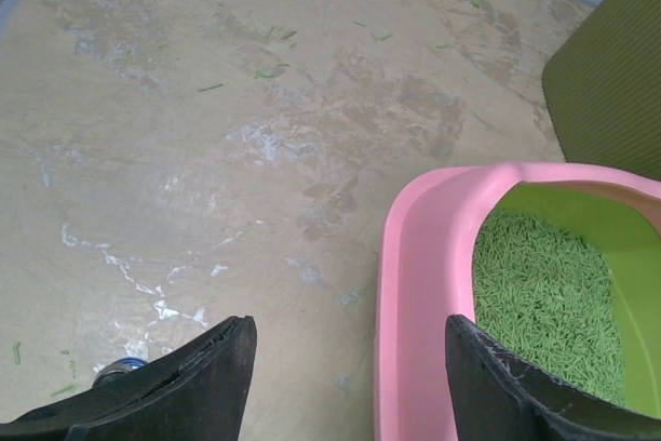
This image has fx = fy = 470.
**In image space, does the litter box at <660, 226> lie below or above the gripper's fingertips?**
above

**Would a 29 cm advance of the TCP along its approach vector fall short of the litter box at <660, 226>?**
no

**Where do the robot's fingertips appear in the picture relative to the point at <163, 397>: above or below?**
above

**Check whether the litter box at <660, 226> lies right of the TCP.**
yes

